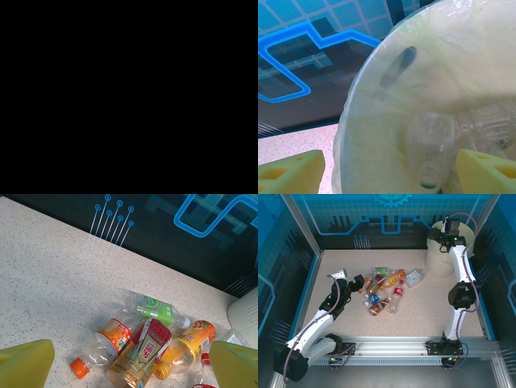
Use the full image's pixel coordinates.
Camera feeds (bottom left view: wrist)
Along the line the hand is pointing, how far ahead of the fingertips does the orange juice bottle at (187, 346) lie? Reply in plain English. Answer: I'd say 6.7 in.
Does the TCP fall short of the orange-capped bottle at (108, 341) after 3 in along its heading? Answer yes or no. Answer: yes
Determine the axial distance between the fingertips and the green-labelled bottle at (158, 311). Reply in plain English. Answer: It's 9.0 in.
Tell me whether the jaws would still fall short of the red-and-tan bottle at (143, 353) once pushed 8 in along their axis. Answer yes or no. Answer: no
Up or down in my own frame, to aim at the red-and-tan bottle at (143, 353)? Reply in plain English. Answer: It has to go down to point at the red-and-tan bottle at (143, 353).
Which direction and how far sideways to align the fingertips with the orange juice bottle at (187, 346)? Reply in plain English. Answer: Should be 4.6 in right.
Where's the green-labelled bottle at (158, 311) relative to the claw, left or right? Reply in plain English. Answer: My answer: right.
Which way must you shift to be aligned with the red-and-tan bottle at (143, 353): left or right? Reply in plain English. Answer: Right, as far as I can tell.
